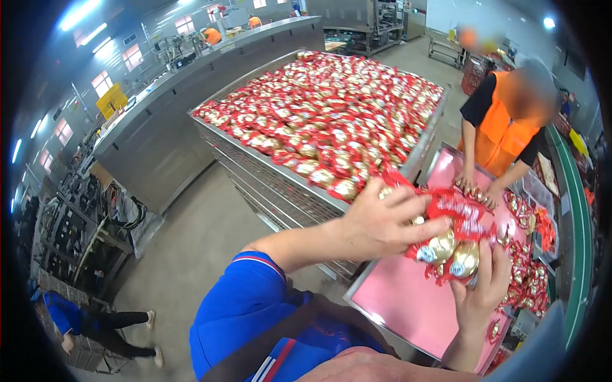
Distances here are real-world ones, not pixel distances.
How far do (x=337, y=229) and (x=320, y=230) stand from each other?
0.03 metres

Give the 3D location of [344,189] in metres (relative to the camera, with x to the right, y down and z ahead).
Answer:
(0.065, -0.005, 0.390)

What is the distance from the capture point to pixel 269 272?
11.37 inches

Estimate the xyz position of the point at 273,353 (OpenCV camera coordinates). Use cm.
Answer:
(-3.8, 15.9, 14.1)

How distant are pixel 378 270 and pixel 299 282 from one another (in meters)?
0.99

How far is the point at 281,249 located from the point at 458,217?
0.881ft

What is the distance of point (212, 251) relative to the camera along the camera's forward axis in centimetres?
181.4

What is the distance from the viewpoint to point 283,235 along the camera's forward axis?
31.0cm

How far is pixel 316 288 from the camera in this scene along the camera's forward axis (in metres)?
1.40

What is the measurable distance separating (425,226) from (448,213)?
48mm

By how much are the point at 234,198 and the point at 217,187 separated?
26.4 cm

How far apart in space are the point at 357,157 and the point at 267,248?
10.83 inches

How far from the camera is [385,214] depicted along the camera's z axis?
8.23 inches

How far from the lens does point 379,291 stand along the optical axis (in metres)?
0.64

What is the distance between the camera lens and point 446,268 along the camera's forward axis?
0.19 m

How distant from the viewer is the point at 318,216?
47.8 centimetres

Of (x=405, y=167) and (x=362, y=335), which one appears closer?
(x=362, y=335)

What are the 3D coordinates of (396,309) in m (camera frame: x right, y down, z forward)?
(0.317, 0.439, 0.591)

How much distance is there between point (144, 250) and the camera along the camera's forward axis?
5.181 ft
